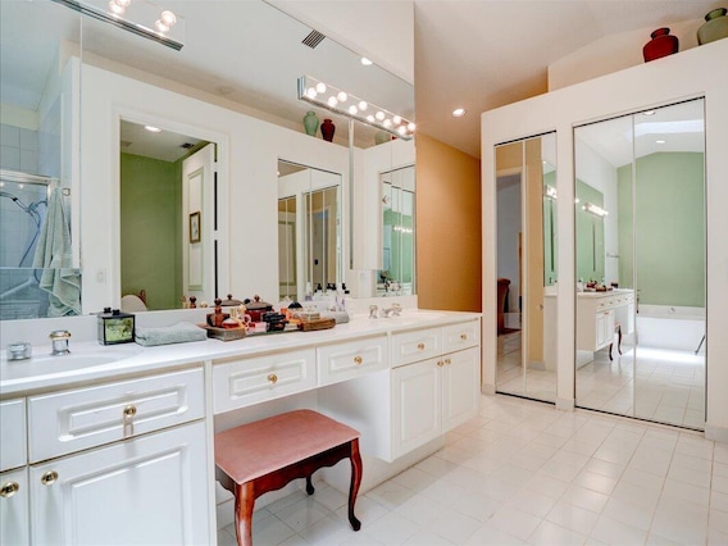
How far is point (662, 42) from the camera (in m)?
2.85
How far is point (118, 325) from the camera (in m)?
1.37
